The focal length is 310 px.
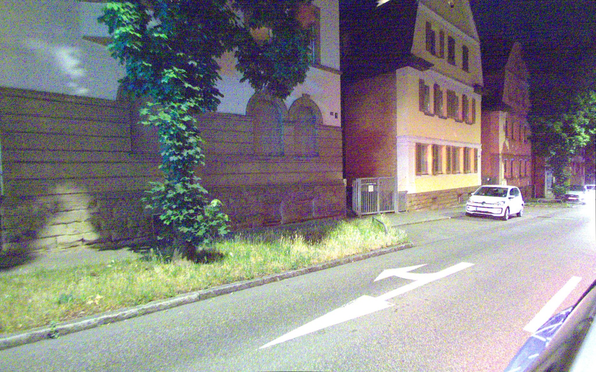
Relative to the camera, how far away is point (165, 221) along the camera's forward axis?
4.71 meters

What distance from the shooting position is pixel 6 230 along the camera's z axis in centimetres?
552

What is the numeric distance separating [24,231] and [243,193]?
4709mm

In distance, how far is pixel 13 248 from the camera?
220 inches

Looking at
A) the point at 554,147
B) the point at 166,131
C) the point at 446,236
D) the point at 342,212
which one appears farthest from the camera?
the point at 554,147

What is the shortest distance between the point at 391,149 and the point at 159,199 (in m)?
12.8

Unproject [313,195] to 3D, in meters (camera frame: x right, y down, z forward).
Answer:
(0.65, 0.44, 10.46)

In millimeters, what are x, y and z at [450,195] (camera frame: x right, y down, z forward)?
(8819, 704, 17378)

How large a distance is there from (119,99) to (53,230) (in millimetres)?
2858

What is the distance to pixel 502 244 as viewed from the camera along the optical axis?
775 centimetres

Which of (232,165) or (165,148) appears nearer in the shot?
(165,148)

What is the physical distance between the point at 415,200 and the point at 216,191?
1048 centimetres

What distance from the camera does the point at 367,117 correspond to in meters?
16.3

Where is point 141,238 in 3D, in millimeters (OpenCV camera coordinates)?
(-3469, 1227, 7007)

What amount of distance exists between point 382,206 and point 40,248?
1145cm

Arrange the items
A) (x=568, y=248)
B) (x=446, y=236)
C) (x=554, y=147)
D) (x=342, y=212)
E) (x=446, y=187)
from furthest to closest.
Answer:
(x=554, y=147)
(x=446, y=187)
(x=342, y=212)
(x=446, y=236)
(x=568, y=248)

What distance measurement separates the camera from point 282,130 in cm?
975

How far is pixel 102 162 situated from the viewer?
6.53 meters

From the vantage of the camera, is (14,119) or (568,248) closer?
(14,119)

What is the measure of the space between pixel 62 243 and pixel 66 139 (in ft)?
6.53

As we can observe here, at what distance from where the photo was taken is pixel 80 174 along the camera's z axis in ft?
20.6

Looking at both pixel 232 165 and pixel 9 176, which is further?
pixel 232 165

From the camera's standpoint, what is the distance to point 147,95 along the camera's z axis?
4677mm
